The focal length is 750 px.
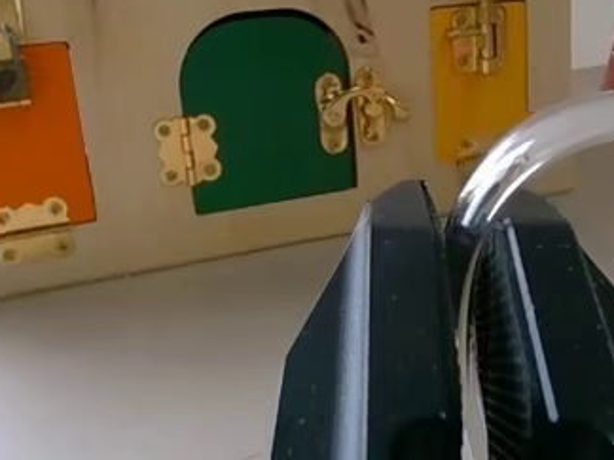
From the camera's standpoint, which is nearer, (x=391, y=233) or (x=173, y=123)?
(x=391, y=233)

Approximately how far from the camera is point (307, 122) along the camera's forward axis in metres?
0.299

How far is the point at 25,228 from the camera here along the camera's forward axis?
28.5cm

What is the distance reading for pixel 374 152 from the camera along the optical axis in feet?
1.018

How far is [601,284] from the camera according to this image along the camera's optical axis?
0.242 ft

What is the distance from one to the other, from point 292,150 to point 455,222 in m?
0.221

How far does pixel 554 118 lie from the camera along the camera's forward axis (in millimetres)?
88

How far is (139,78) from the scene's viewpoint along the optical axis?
277mm

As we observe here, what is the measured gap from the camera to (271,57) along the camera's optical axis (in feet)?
0.941

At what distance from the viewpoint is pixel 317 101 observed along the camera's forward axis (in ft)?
0.975

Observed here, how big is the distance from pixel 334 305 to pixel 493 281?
0.054 feet

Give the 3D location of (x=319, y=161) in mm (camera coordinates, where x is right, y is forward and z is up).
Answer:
(5, 305, 28)

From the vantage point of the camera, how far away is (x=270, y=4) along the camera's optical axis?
28.0cm

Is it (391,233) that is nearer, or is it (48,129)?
(391,233)

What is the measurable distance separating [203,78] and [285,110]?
0.112 ft

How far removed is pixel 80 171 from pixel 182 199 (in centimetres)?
3.9

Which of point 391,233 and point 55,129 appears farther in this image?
point 55,129

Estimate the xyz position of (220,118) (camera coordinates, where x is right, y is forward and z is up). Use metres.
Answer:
(-0.033, 0.289, 0.043)

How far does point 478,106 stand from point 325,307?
26.1 cm

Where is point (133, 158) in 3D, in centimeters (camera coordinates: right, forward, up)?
(-6.4, 28.6, 2.7)

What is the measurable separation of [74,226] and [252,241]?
0.223 feet
